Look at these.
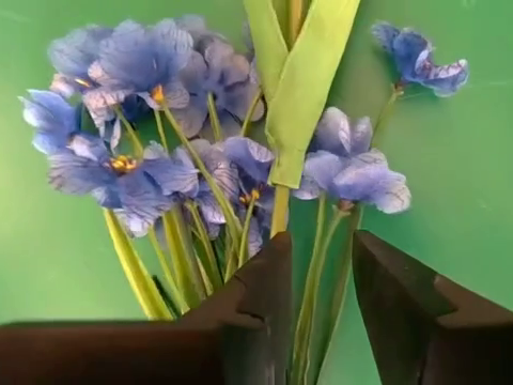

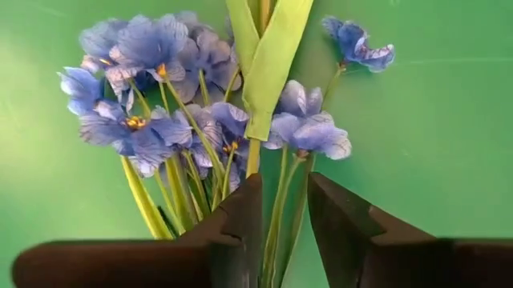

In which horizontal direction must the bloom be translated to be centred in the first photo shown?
Left
